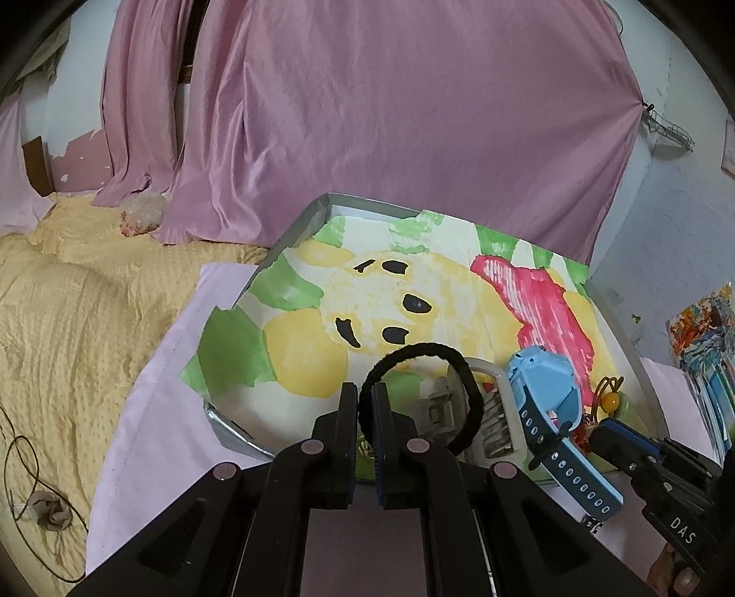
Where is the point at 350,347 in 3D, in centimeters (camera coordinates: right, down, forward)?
(-0.8, 1.7, 17.2)

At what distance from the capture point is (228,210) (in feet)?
1.938

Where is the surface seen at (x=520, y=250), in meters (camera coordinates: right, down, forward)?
(0.179, -0.079, 0.280)

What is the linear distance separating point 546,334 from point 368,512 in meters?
0.224

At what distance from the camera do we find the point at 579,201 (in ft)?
2.467

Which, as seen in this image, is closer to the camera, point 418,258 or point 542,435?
point 542,435

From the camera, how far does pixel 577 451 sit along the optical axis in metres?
0.087

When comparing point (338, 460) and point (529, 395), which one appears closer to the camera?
point (338, 460)

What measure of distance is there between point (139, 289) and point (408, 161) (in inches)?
31.94

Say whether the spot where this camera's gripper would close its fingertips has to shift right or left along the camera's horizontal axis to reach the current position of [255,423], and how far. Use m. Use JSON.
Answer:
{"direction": "left", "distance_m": 0.046}

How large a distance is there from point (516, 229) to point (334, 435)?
3.273 feet

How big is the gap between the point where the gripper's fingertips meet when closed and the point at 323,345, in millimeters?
47

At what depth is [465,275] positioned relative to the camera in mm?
259

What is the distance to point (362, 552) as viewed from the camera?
93 millimetres

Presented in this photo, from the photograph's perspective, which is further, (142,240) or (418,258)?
(142,240)

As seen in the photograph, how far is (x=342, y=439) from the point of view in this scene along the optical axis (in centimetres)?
8.3

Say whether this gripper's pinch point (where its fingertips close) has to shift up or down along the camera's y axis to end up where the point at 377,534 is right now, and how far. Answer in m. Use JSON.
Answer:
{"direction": "down", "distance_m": 0.061}

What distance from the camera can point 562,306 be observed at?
0.854 ft

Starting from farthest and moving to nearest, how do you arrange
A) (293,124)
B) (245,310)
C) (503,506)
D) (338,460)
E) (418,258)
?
1. (293,124)
2. (418,258)
3. (245,310)
4. (338,460)
5. (503,506)

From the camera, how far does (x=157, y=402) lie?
0.118 m

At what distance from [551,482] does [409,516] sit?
0.072 m

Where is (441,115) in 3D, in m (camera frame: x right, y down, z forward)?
(0.230, -0.607, 0.652)

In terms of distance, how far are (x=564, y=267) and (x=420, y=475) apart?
335mm

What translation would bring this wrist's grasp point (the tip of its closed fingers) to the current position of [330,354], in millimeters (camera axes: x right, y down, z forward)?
(-19, -15, 33)

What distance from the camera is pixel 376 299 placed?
20.9 cm

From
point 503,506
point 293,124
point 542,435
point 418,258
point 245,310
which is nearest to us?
point 503,506

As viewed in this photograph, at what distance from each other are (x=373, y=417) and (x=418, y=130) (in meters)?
0.848
